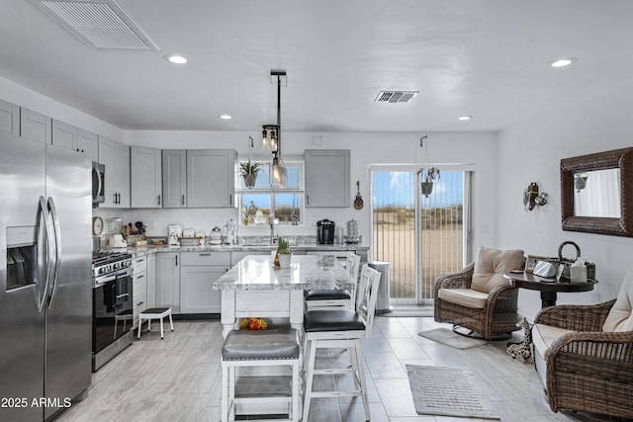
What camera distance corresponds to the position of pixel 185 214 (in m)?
5.68

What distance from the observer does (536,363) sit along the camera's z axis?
328 centimetres

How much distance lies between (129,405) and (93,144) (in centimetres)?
281

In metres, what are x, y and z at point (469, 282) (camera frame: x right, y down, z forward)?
(1.86, 0.87, 4.79)

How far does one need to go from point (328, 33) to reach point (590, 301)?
3.64 m

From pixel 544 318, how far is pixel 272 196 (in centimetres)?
375

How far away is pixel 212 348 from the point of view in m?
4.08

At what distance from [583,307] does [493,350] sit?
109 centimetres

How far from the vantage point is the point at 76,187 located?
2.85 m

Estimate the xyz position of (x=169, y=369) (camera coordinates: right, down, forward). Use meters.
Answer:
(-1.33, 1.44, 3.56)

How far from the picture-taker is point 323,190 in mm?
5594

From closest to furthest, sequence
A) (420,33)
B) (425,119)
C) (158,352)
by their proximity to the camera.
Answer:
(420,33) → (158,352) → (425,119)

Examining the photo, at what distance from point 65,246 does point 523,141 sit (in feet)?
16.9

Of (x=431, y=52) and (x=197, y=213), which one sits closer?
(x=431, y=52)

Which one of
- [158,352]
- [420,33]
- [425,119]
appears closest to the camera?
[420,33]

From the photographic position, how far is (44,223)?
8.08 ft

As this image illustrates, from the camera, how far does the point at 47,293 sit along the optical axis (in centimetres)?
250

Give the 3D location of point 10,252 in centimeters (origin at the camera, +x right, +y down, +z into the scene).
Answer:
(-178, 24, 228)

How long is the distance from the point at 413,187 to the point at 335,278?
3.63 meters

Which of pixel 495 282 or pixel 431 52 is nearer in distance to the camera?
pixel 431 52

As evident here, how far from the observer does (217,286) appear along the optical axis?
2.49m

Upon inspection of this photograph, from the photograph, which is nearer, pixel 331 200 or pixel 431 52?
pixel 431 52

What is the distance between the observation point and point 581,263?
3.46m
